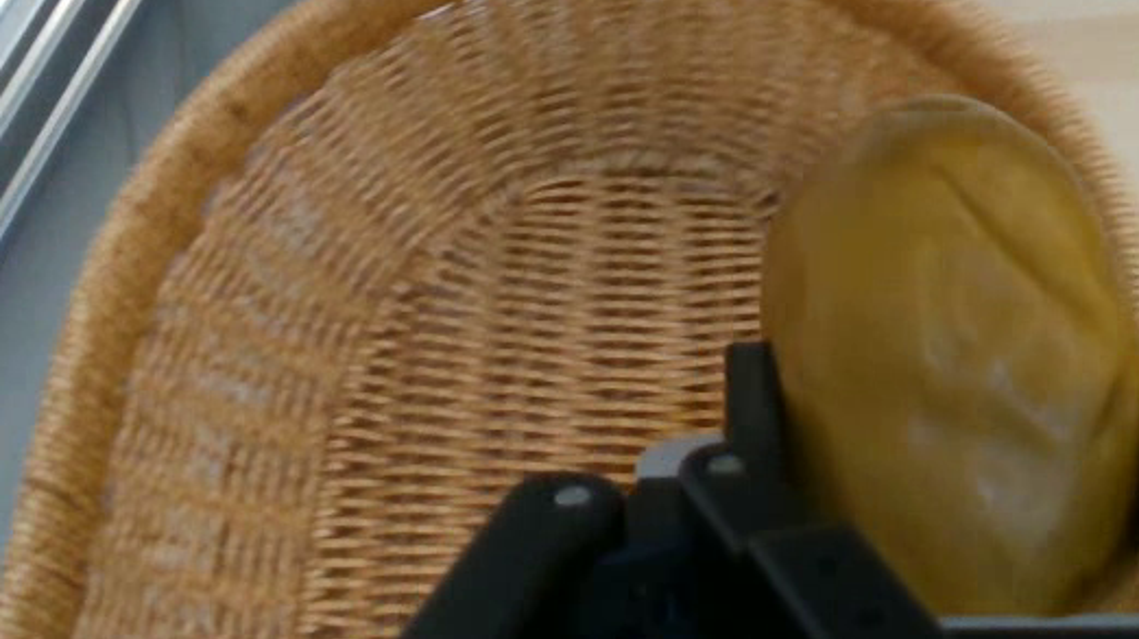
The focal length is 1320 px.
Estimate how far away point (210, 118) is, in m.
0.344
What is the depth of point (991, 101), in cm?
34.8
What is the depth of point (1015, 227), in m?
0.164
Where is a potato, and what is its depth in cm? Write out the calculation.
Pixel: (954, 352)
Endpoints: (793, 420), (1134, 312)
Span in pixels = √((1134 - 793)² + (420 - 312)²) = 358 px
Actual span ≈ 4.5 cm
Depth = focal length · actual span / span in pixels = 1320 · 4.5 / 358 = 16.6 cm
